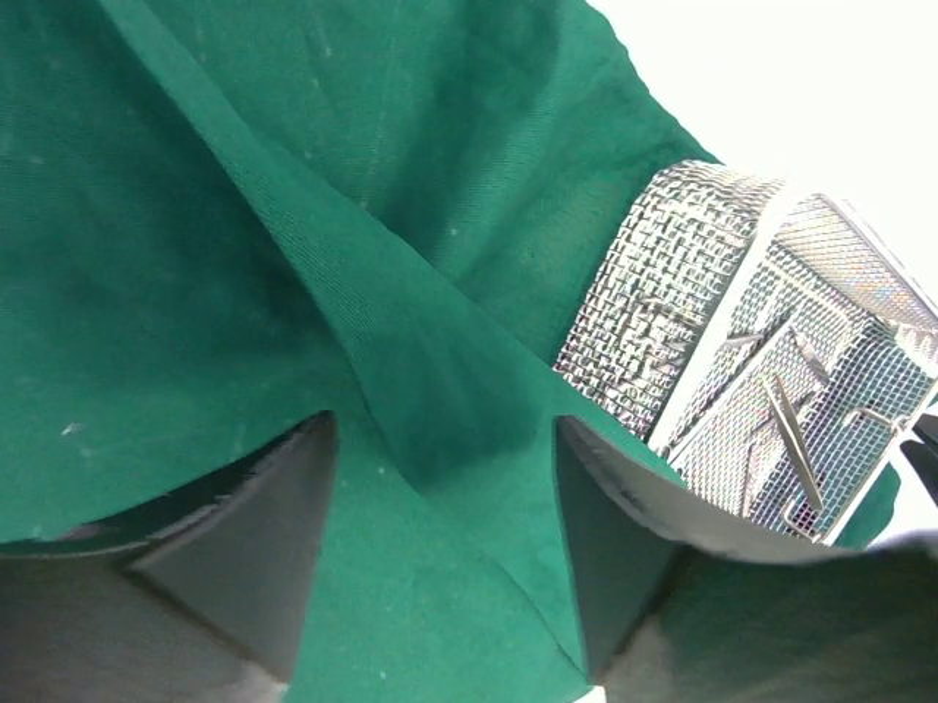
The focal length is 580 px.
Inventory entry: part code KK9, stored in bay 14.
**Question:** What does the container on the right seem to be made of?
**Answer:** Woven metal wire mesh

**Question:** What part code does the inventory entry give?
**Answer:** The part code in the entry is KK9.

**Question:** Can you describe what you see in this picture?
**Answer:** A rumpled green cloth lies on a white surface beneath two dark gripper fingers, with a metal mesh basket holding some thin metal items at the right.

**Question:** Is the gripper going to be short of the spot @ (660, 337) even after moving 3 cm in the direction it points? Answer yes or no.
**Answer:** yes

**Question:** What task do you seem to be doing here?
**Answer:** I seem to be handling or folding a green cloth.

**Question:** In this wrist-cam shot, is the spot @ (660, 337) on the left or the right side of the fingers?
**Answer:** Hmm, right.

